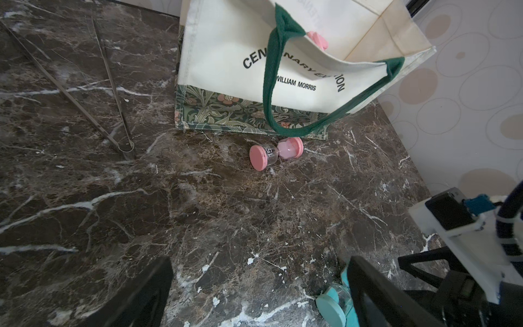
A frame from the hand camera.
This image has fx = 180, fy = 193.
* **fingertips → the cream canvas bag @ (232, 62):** 22 cm.
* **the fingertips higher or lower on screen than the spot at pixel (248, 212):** Lower.
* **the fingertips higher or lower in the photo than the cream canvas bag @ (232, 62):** Lower.
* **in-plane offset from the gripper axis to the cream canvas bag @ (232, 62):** Left: 3 cm; up: 9 cm.
